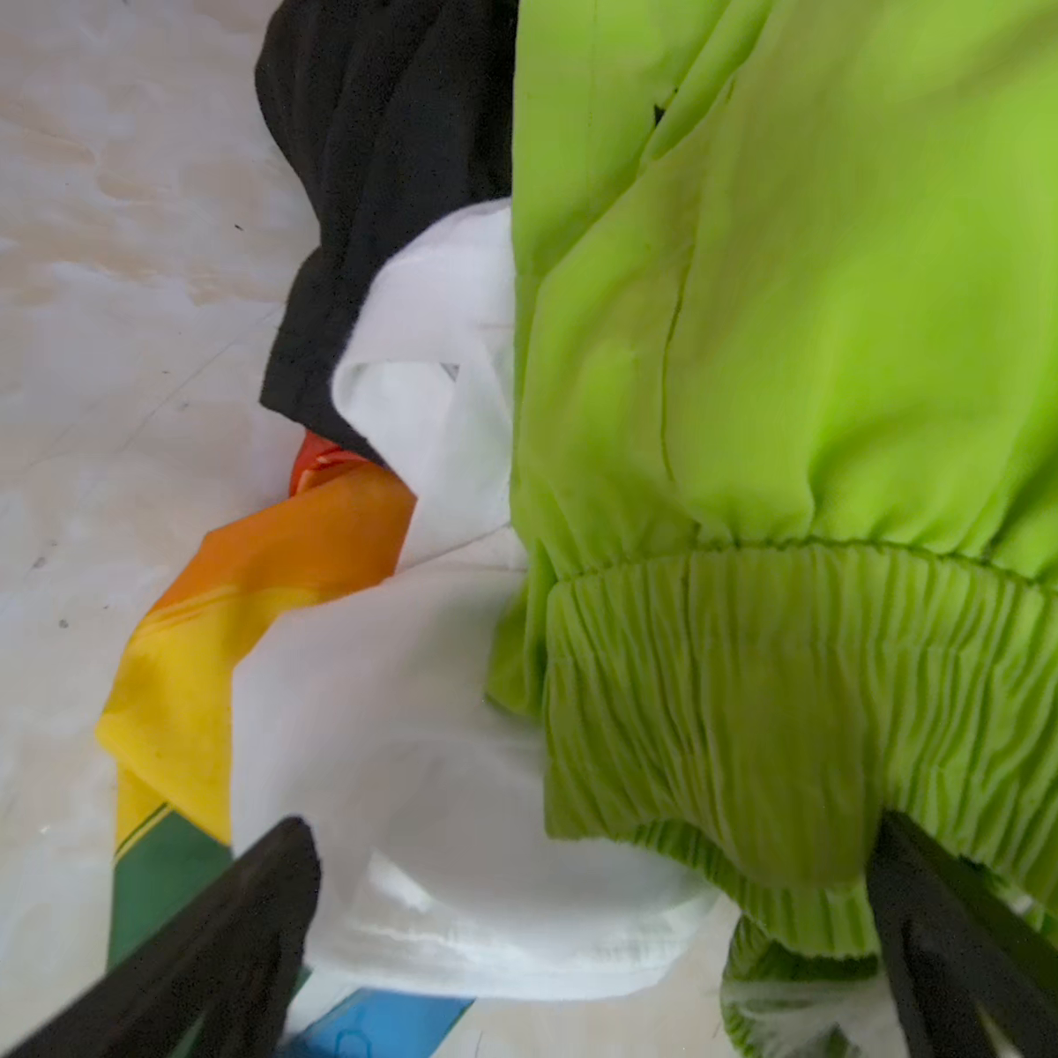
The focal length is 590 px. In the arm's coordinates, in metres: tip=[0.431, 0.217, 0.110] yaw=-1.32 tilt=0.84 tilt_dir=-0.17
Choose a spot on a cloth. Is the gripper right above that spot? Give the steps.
Cloth: at (1037, 248)
Spot straight below the gripper: (568, 844)
Error right in the picture ≈ 0.039 m
Error up in the picture ≈ 0.077 m
Picture right, in the arm's axes = (cos(yaw), sin(yaw)) = (cos(-1.32), sin(-1.32)) = (0.248, -0.969)
Picture up, in the arm's axes = (-sin(yaw), cos(yaw)) = (0.969, 0.248)
Move = error right * picture right + error up * picture up = 0.039 * (0.248, -0.969) + 0.077 * (0.969, 0.248) = (0.084, -0.019) m
Target = tip + move = (0.431, 0.217) + (0.084, -0.019) = (0.515, 0.198) m
Distance to move = sqrt(0.084^2 + (-0.019)^2) = 0.086 m
Lined up (within 0.02 m)? 0.086 >= 0.02, so no
